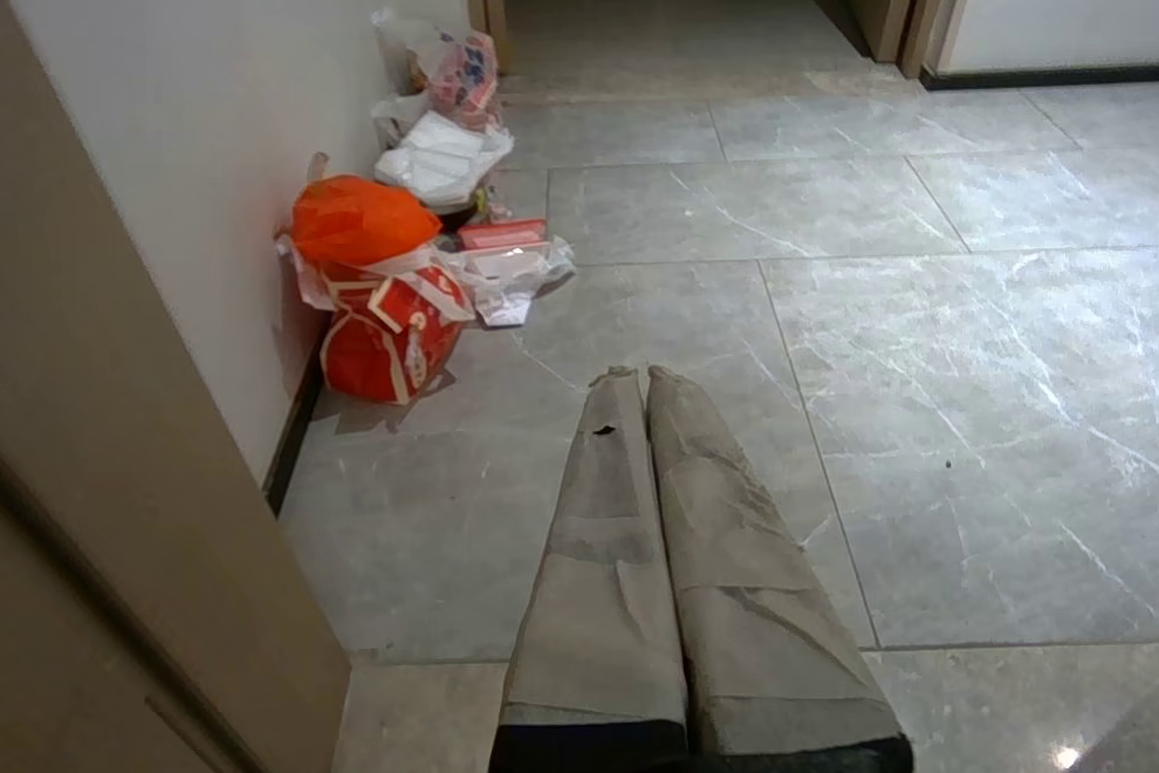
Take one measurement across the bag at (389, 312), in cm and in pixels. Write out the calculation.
Actual span ≈ 33.2 cm
Edge pixels: (351, 176), (413, 395)
Apparent span = √((413 - 351)² + (395 - 176)²) = 228 px
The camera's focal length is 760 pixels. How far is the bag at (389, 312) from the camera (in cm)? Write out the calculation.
Distance = focal length × actual span / apparent span = 760 × 33.2 / 228 = 110.7 cm
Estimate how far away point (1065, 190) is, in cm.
160.8
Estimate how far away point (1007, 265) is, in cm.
141.1
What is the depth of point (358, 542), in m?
1.012
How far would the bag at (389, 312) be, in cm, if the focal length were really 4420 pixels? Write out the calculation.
Distance = focal length × actual span / apparent span = 4420 × 33.2 / 228 = 643.6 cm
